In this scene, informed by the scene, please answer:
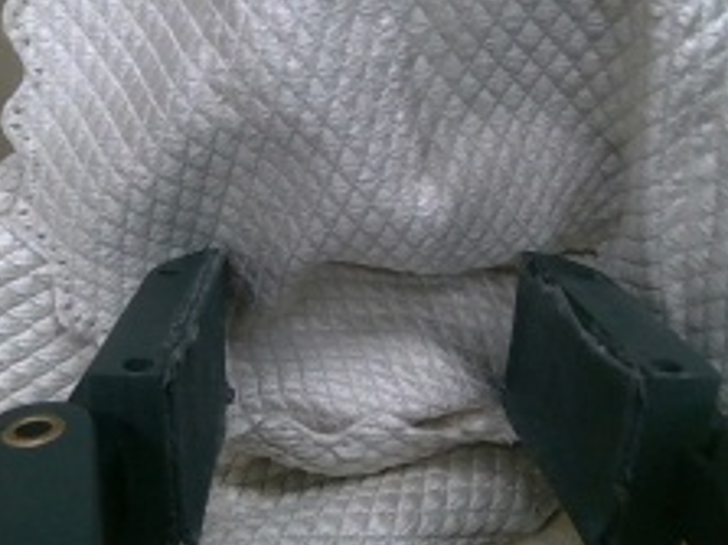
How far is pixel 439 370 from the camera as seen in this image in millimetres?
93

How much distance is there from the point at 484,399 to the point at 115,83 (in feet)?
0.198

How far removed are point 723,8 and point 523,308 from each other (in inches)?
1.51

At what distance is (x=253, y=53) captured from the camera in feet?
0.272

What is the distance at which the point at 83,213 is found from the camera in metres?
0.084

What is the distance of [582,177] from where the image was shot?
8.8 centimetres

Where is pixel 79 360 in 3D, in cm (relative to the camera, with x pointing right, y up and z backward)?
(-3.6, -1.1, -8.8)

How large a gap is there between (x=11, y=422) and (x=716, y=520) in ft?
0.206

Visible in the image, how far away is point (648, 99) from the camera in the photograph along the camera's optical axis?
0.267ft

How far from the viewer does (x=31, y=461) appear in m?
0.056

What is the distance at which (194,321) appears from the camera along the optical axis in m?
0.072

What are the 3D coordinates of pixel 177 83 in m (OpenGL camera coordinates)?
(-0.023, 0.023, -0.085)

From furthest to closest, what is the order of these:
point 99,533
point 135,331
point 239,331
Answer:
point 239,331 > point 135,331 > point 99,533

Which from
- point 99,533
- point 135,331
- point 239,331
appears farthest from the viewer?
point 239,331

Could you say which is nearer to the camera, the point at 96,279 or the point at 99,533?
the point at 99,533

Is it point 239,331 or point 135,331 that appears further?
point 239,331

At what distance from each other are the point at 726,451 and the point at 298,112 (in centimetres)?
5.7

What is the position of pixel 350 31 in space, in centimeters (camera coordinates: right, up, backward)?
(-0.2, 2.8, -8.2)

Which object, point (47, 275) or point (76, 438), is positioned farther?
point (47, 275)

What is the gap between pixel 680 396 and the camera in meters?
0.065

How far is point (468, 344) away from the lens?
97 millimetres

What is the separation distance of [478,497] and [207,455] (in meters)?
0.036

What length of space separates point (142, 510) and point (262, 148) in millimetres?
45
